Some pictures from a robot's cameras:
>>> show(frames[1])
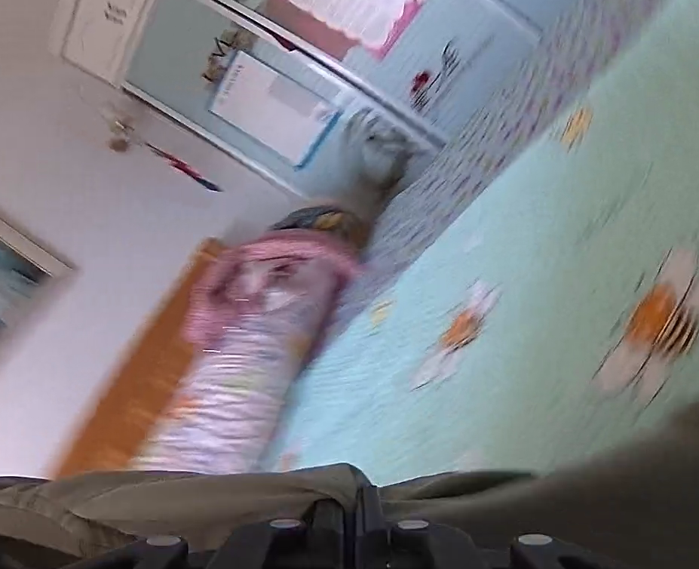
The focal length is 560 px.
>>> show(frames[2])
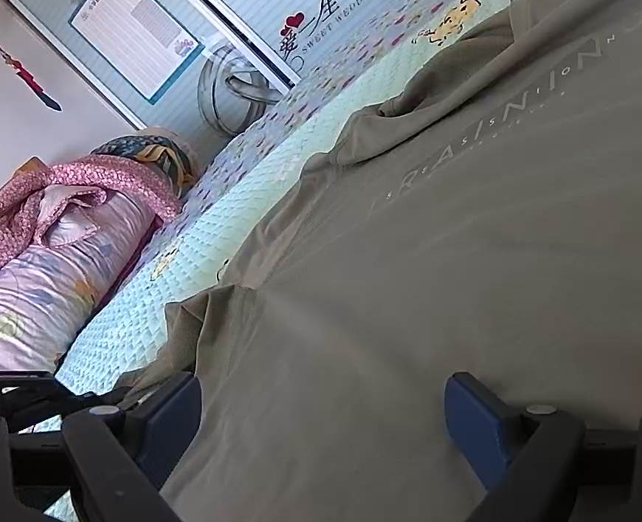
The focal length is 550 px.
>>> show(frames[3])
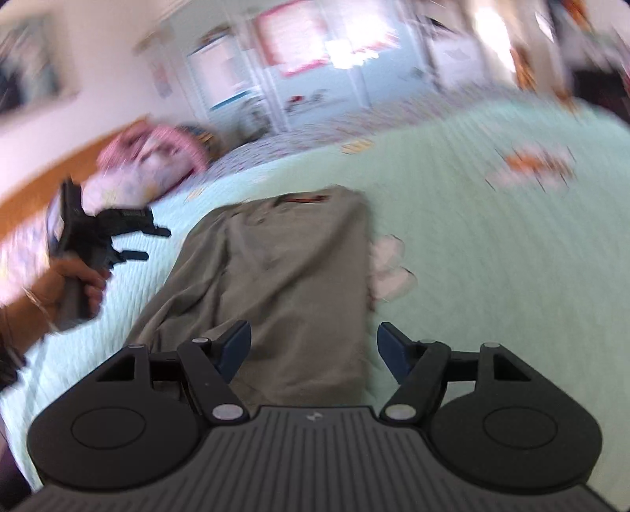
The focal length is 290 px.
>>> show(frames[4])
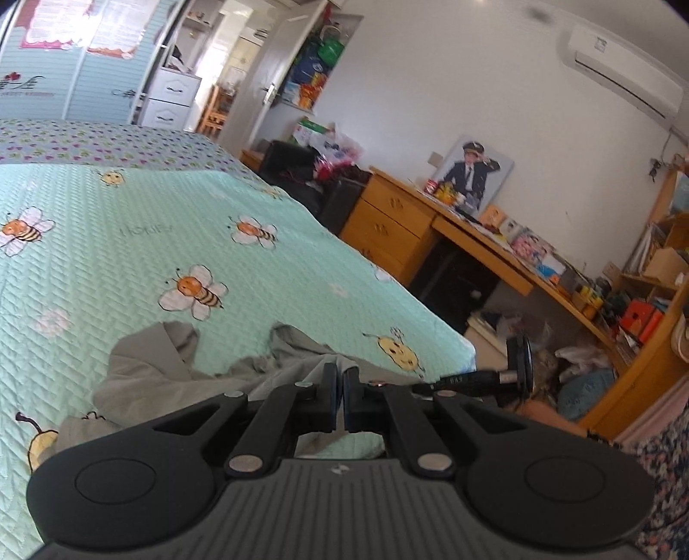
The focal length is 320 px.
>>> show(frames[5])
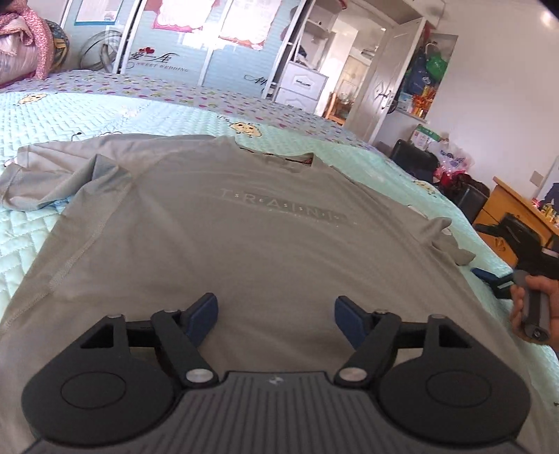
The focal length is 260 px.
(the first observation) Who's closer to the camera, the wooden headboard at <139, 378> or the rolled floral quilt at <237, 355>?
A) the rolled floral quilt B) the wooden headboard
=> A
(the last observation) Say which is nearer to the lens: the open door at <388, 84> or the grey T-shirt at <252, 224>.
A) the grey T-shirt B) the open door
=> A
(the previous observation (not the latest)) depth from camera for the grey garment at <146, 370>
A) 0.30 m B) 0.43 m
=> A
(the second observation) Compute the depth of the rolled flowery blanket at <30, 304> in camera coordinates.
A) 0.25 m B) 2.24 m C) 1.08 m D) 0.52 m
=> C
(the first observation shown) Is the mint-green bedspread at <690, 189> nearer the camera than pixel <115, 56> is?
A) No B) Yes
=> B
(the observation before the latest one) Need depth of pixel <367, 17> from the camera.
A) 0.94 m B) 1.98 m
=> B
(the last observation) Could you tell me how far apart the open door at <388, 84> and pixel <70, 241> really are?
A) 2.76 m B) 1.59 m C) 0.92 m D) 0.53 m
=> A
